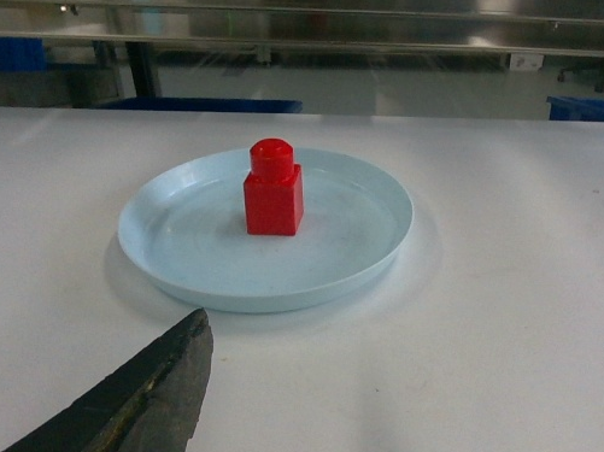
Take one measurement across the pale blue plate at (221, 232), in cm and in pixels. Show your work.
Real size ~ 18.1 cm
Endpoints: (117, 236), (412, 226)
Size in the image = sqrt((412 - 117)**2 + (236 - 226)**2) = 295 px
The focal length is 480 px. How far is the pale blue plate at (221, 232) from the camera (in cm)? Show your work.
Depth = focal length * real size / size in the image = 480 * 18.1 / 295 = 29.5 cm
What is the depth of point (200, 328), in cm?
9.2
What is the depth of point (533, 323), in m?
0.28
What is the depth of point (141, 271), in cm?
26.9
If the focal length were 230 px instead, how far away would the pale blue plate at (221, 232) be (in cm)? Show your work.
Depth = focal length * real size / size in the image = 230 * 18.1 / 295 = 14.1 cm
